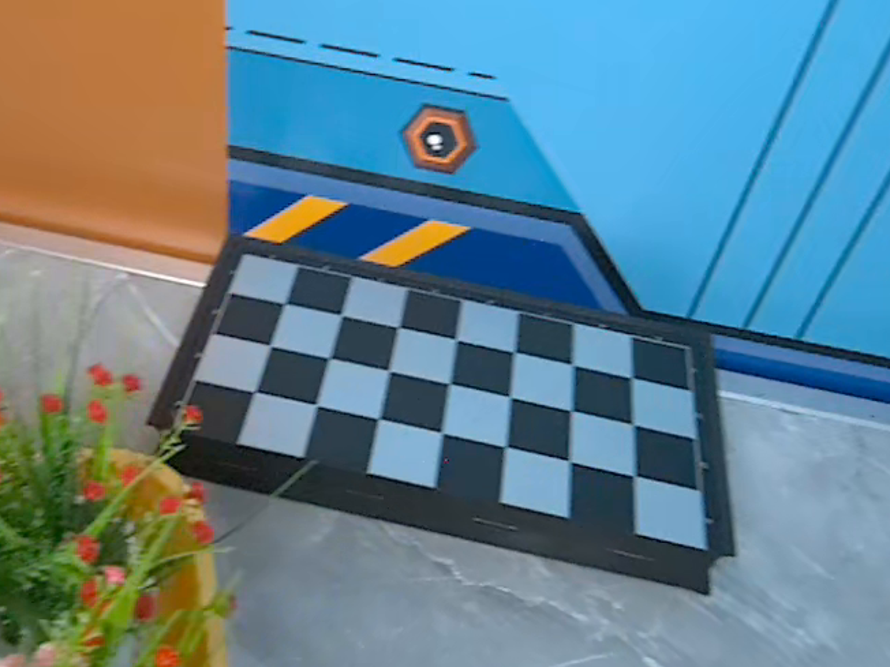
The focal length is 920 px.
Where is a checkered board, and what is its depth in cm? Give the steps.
Location: (427, 404)
Edge pixels: (184, 342), (720, 464)
Apparent span = √((720 − 184)² + (464 − 342)²) = 550 px
Real span ≈ 31.2 cm
Depth = focal length × real span ÷ apparent span = 920 × 31.2 ÷ 550 = 52.2 cm
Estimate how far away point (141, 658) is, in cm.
28.5
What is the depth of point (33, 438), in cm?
34.5
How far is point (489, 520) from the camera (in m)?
0.492
